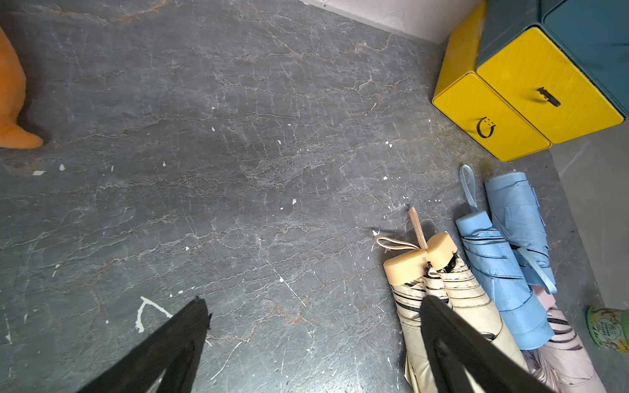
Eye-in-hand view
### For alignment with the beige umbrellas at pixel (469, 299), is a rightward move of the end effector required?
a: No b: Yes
b

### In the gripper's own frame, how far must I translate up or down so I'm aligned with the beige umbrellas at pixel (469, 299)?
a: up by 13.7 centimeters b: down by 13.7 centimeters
b

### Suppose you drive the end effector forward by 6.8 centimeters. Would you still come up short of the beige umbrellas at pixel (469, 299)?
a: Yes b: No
a

